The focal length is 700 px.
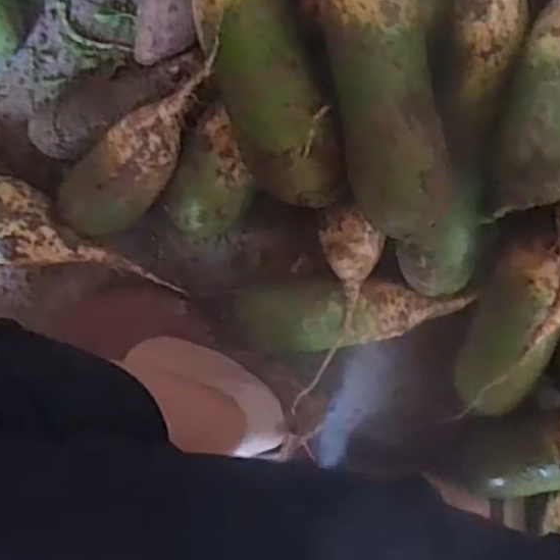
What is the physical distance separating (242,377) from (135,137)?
201 millimetres

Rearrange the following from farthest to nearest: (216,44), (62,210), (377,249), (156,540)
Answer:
(62,210) → (377,249) → (216,44) → (156,540)

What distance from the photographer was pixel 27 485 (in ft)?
1.015

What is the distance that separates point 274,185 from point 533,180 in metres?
0.173

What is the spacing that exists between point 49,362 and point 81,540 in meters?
0.081

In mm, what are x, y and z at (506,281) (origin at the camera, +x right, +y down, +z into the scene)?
(176, 1, 527)

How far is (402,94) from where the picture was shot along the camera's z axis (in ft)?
1.430

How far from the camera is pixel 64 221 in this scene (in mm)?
599

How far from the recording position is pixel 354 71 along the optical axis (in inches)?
17.37

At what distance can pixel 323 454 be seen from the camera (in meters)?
0.635

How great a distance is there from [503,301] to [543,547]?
0.719 feet

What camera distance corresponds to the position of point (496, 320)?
531 millimetres

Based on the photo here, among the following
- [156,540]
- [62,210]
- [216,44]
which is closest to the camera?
[156,540]

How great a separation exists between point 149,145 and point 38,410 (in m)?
0.264

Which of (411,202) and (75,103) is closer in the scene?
(411,202)

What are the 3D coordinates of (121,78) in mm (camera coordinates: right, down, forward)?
(-138, -178, 618)

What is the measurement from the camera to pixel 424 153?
1.437ft

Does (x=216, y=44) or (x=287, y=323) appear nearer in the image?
(x=216, y=44)

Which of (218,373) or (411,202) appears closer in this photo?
(411,202)

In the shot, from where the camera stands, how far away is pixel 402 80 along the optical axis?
43.5cm

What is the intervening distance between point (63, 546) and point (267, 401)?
25.0cm

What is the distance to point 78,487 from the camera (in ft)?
1.077

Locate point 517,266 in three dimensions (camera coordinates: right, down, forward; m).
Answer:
(0.182, -0.010, 0.519)
